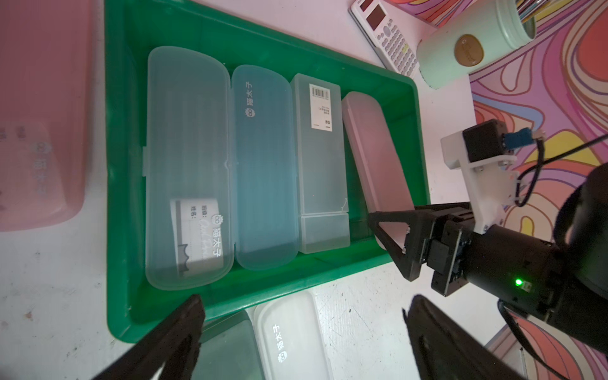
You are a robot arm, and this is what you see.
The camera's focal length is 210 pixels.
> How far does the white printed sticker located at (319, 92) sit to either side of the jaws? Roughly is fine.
Right: 20 mm
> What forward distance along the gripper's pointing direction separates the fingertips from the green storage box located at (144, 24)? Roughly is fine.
149 mm
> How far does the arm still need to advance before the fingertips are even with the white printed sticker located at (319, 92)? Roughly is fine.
239 mm
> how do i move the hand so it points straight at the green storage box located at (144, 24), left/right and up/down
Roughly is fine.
Left: 131 mm; up: 121 mm
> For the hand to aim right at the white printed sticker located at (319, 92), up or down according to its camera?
Up
